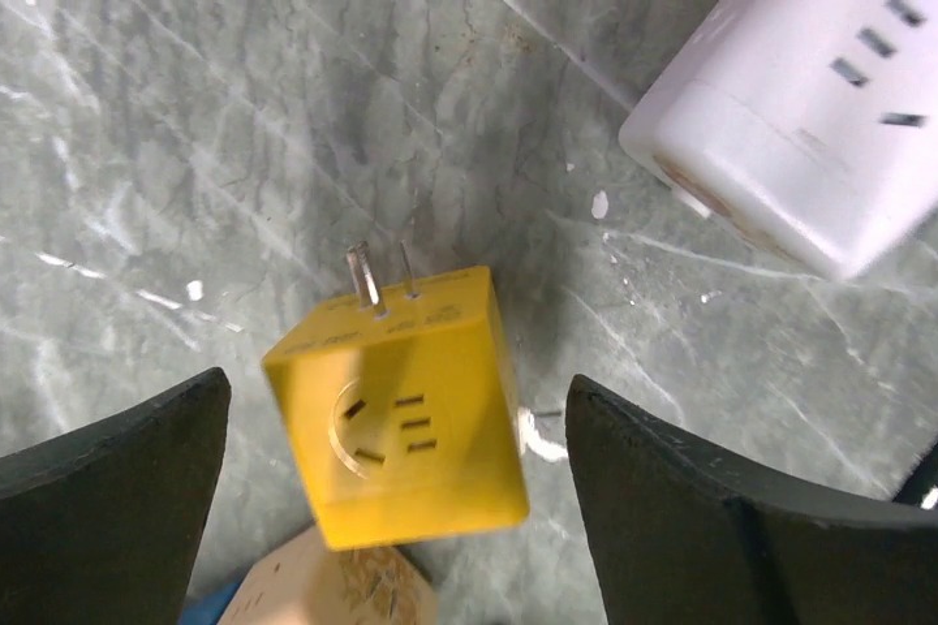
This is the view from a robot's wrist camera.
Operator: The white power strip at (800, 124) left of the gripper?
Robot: nope
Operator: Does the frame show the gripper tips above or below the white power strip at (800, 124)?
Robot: In the frame, the gripper tips are below the white power strip at (800, 124).
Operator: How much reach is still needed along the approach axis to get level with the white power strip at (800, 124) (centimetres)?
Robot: 2.1 cm along the approach axis.
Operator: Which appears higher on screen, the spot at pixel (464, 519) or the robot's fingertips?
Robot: The robot's fingertips are higher in the photo.
